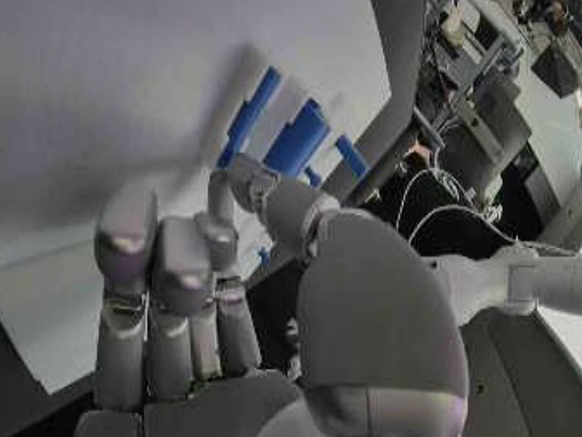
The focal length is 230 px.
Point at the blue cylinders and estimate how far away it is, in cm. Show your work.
Pixel: (297, 137)
Edge pixels: (282, 128), (315, 150)
Apparent size = √((315 - 282)² + (150 - 128)²) = 40 px
Physical size ≈ 2.3 cm
Depth = focal length · physical size / apparent size = 230 · 2.3 / 40 = 13.2 cm
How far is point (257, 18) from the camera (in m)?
0.08
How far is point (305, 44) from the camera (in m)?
0.11
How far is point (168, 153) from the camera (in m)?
0.11
